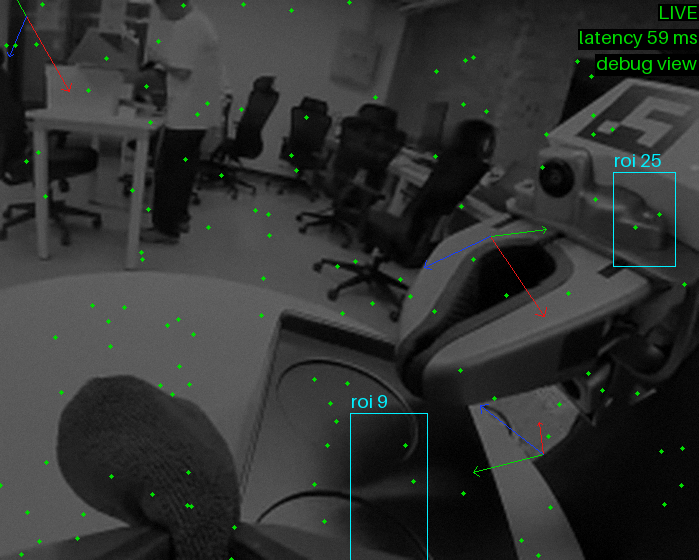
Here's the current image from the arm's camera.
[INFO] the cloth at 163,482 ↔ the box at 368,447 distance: 13 cm.
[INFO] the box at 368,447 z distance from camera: 19 cm.
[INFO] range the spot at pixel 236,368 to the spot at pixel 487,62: 411 cm.
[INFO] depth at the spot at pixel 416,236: 228 cm.
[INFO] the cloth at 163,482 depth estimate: 8 cm.
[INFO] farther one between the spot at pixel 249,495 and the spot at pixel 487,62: The spot at pixel 487,62.
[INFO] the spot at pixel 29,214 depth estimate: 182 cm.
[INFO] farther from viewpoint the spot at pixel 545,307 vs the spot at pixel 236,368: The spot at pixel 236,368.
